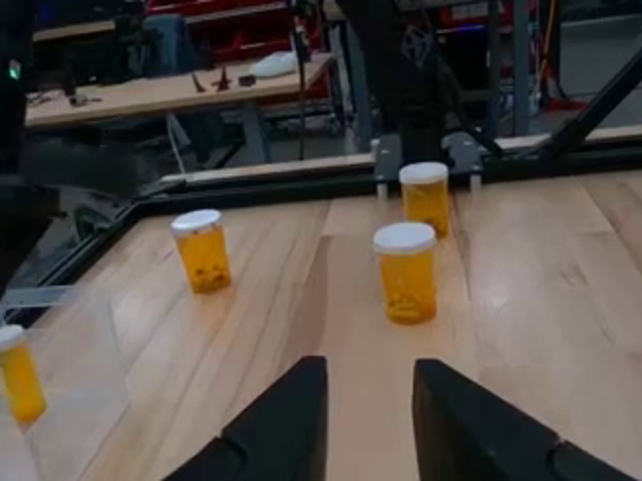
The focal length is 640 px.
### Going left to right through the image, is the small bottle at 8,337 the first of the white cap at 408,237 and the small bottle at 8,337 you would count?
Yes

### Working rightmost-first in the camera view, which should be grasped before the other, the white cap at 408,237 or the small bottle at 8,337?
The white cap

